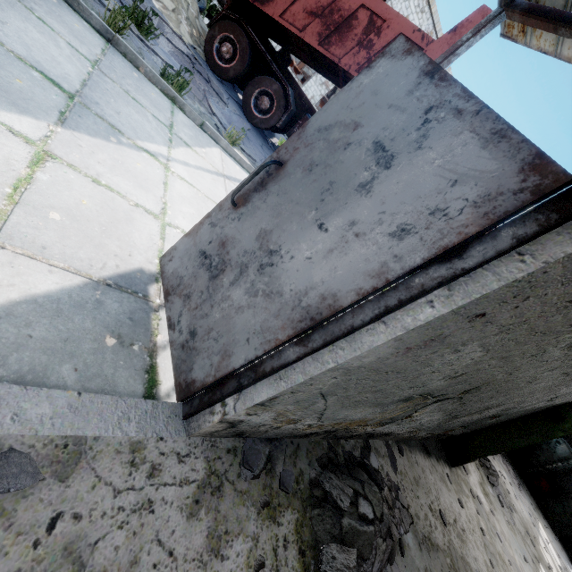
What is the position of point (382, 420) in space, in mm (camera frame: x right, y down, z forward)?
(922, 1280, 2721)

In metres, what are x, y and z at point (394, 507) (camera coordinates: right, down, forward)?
(1.23, 2.50, 3.24)

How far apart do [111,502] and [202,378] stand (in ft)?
2.21

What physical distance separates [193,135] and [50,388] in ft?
14.2

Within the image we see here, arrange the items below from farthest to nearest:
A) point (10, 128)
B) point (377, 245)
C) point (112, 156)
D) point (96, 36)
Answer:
point (96, 36) > point (112, 156) > point (10, 128) > point (377, 245)

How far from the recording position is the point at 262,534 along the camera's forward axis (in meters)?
1.80

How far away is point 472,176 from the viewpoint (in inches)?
45.0

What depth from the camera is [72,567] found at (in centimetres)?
111

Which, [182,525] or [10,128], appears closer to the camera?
[182,525]

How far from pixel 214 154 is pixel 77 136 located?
2.63 m

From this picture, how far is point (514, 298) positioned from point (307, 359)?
0.91 metres

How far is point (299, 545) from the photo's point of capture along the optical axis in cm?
198

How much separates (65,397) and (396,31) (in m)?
9.23

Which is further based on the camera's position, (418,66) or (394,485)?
(394,485)

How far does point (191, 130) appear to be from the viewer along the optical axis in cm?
466

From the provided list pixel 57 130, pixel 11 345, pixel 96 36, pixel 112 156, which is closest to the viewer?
pixel 11 345

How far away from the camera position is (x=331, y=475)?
99.1 inches

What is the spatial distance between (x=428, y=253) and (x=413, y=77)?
0.93 meters

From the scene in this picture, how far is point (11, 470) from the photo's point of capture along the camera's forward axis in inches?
42.9

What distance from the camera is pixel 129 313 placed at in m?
2.00

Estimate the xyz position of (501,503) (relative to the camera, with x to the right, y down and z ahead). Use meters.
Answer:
(5.87, 5.92, 7.77)

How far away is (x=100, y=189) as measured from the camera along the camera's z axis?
7.88 ft

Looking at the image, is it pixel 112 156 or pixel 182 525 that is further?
pixel 112 156
